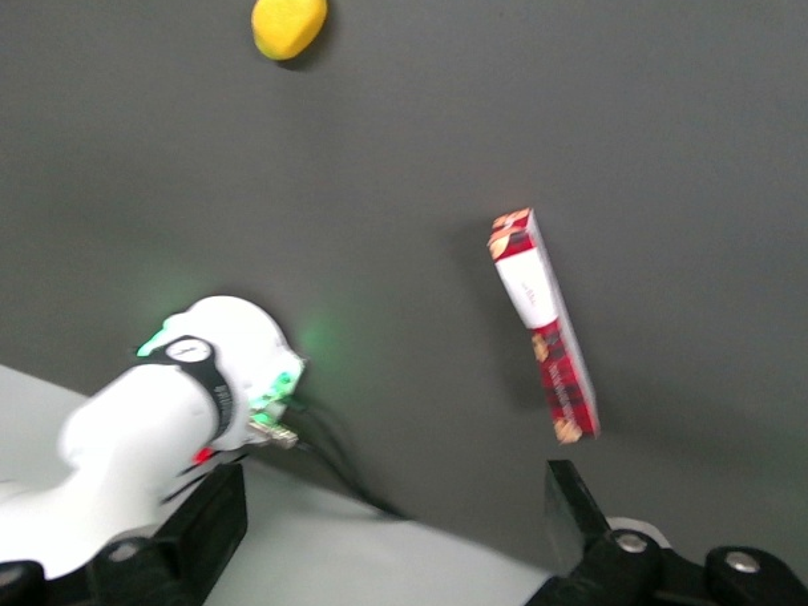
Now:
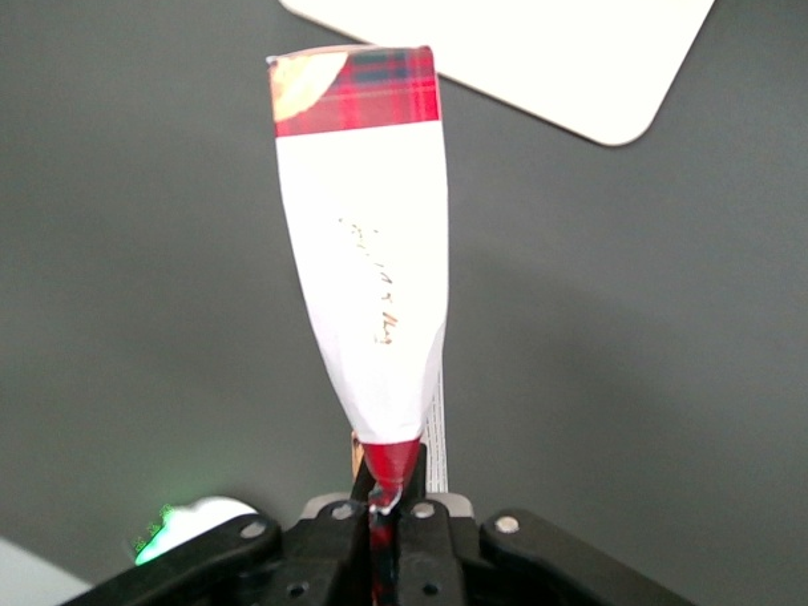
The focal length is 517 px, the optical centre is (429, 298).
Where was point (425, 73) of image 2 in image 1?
moved
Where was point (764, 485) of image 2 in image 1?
[776, 179]
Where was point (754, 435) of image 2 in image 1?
[761, 122]
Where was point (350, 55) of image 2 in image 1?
moved
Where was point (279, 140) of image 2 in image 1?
moved
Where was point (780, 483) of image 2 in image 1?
[793, 172]
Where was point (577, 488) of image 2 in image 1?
[583, 222]
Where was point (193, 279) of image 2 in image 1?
[161, 72]
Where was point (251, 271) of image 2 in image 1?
[217, 48]
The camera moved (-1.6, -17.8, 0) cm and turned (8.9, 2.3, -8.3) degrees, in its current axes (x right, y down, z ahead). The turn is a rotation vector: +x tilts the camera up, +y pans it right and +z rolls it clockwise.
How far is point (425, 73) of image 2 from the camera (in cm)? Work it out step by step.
In image 1: it moved, so can't triangulate
Depth by eye: about 12.6 cm
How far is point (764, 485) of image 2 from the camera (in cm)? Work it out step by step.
In image 1: (776, 179)
Lens distortion: small
Without the rotation = (776, 179) rotated by (-8.9, -2.3, 8.3) degrees = (749, 310)
Parallax in y = 310 - 485 = -175 px
Pixels from centre = 310 - 298 = 12 px
Depth = (focal length * move down - pixels from centre * move ahead) / parallax = (517 * (-17.8) - 12 * 0) / (-175) = (-9202.6 - 0) / (-175) = -9202.6 / (-175) = 52.6 cm
